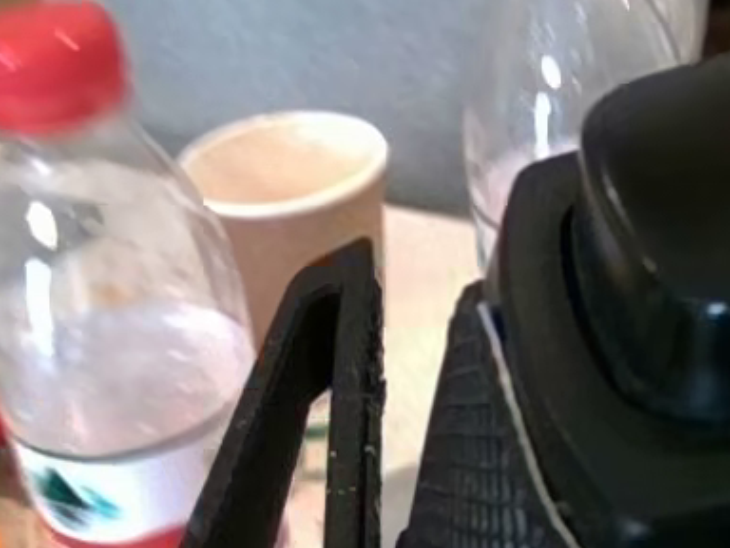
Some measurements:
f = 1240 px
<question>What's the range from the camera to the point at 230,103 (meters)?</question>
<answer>0.674 m</answer>
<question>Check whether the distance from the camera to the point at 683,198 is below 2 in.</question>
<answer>nope</answer>
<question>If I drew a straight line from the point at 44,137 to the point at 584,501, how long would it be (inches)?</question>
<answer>8.6 in</answer>
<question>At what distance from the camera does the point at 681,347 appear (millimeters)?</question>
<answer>66 mm</answer>
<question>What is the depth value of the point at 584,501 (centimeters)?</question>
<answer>6.7 cm</answer>
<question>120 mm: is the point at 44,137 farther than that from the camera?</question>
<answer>yep</answer>
